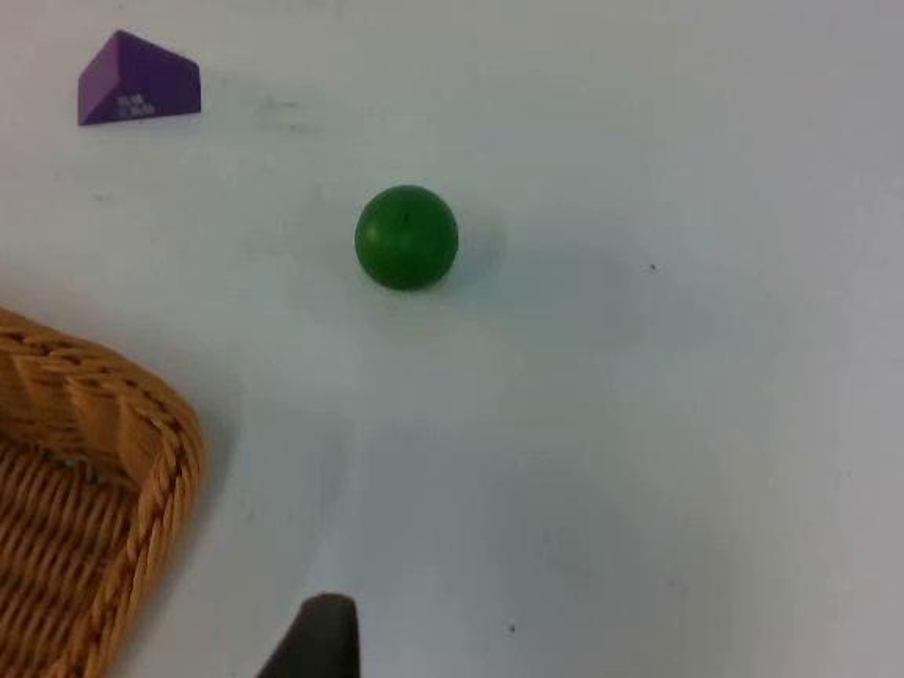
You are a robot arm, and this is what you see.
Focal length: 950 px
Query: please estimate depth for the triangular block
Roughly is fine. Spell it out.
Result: four hundred forty-two millimetres
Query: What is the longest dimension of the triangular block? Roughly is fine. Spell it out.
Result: fifty-eight millimetres
